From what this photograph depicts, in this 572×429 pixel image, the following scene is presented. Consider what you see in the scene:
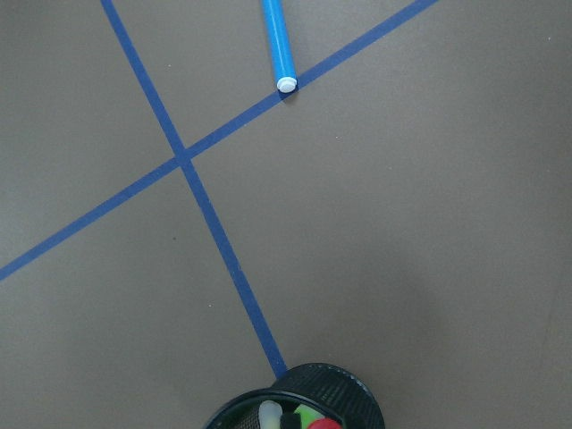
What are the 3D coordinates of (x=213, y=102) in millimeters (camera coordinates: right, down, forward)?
(-60, -90, 336)

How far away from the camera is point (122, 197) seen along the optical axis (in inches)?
13.53

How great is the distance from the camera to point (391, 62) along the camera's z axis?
0.303 meters

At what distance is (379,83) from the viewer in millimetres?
302

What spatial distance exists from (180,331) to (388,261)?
0.161 m

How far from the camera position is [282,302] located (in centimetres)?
29.2

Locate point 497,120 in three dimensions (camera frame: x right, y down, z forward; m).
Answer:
(0.141, -0.062, 0.276)

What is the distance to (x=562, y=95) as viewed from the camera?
0.880 feet

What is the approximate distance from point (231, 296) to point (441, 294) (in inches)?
5.73

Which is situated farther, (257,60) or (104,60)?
(104,60)

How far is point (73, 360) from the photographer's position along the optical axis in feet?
1.078

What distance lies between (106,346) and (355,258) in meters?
0.206

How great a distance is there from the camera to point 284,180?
30.9 centimetres

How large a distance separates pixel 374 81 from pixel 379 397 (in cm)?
21.9

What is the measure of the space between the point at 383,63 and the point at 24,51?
0.348 metres

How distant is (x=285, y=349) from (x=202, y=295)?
7.4 centimetres

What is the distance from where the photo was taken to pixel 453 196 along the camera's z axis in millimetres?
275

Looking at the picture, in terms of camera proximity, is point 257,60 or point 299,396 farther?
point 257,60

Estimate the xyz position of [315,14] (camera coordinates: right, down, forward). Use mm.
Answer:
(23, -157, 326)

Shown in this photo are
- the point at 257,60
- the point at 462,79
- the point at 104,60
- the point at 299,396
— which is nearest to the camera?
the point at 299,396

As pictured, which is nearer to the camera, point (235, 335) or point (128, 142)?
point (235, 335)

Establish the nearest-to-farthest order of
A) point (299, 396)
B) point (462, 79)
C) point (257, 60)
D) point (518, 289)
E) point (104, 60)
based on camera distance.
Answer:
point (299, 396)
point (518, 289)
point (462, 79)
point (257, 60)
point (104, 60)

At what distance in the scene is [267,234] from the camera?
0.999 ft
